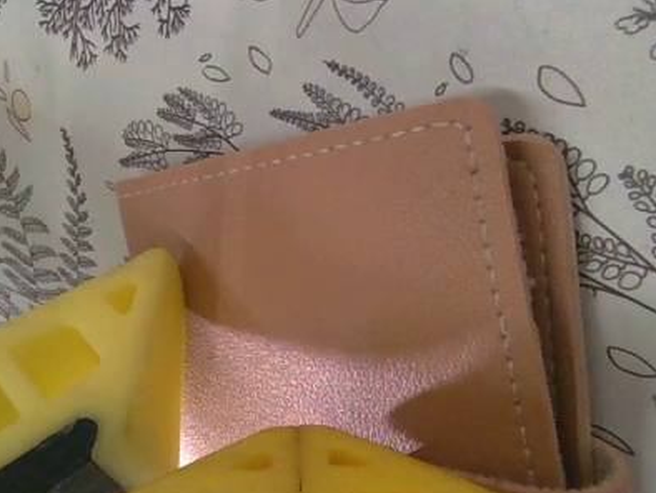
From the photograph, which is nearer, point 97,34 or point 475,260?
point 475,260

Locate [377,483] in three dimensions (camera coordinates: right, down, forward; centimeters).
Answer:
(0.5, 2.7, 7.5)

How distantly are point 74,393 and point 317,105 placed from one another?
0.06 meters

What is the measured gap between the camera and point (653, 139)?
7.8 centimetres

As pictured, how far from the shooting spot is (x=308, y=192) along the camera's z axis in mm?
95

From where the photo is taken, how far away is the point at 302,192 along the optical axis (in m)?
0.10

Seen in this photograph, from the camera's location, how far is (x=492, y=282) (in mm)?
84

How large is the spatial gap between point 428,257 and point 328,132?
22 mm

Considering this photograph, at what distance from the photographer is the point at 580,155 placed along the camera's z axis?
0.08 meters

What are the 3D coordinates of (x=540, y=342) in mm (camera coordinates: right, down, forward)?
(28, 13, 89)

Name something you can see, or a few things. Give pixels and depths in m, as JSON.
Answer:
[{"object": "card holder", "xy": [353, 245], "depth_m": 0.093}]

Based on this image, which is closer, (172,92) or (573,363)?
(573,363)

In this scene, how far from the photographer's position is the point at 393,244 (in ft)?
0.29

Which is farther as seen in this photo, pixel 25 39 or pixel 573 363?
pixel 25 39

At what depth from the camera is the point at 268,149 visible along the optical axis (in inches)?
3.84

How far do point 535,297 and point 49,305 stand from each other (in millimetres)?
69

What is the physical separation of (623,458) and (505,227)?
0.04 m

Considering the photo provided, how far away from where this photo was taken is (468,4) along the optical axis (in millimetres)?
85
